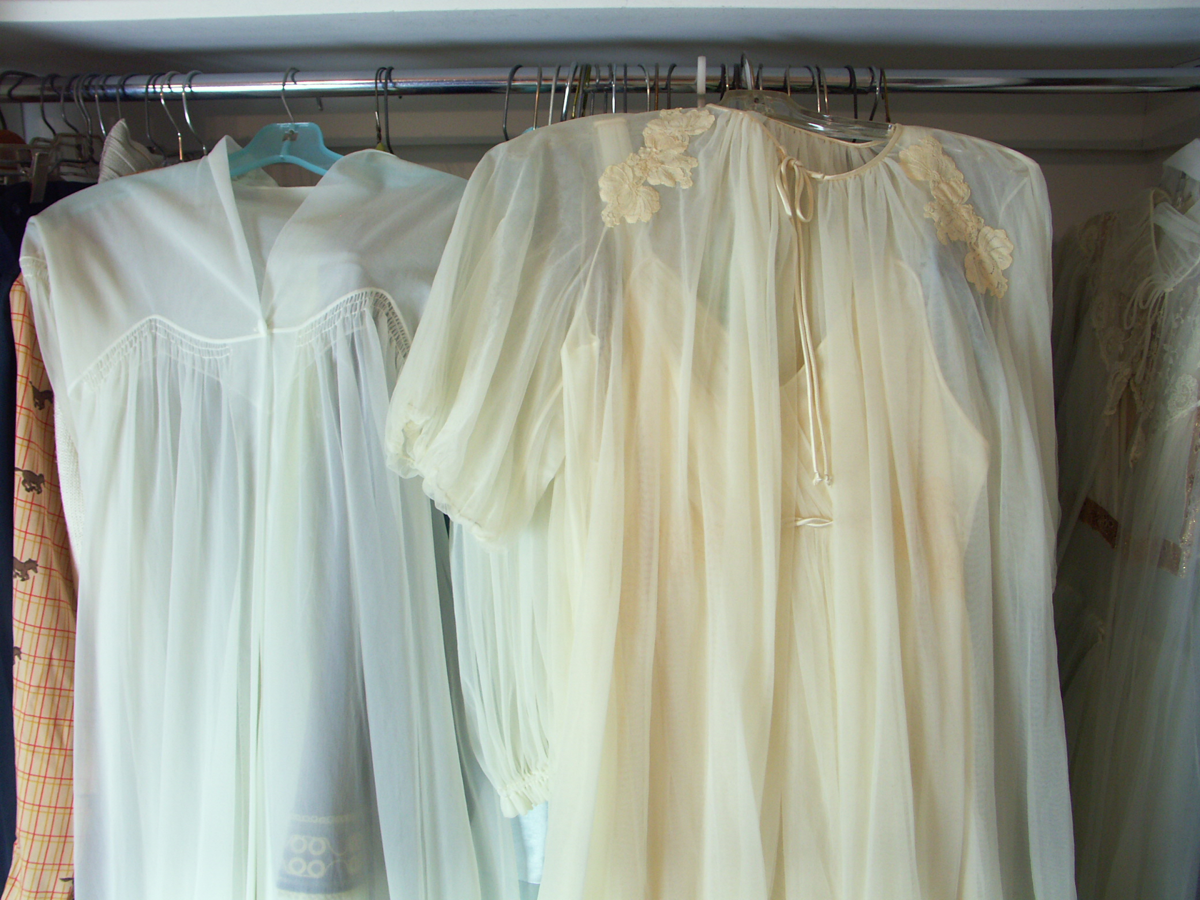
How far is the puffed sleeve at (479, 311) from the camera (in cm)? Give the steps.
Opposite edges: (549, 127), (486, 541)
Physical size ~ 40.1 cm
Size in the image = sqrt((549 - 486)**2 + (541 - 127)**2) = 419 px
Focal length ~ 970 px
Depth = focal length * physical size / size in the image = 970 * 40.1 / 419 = 92.8 cm
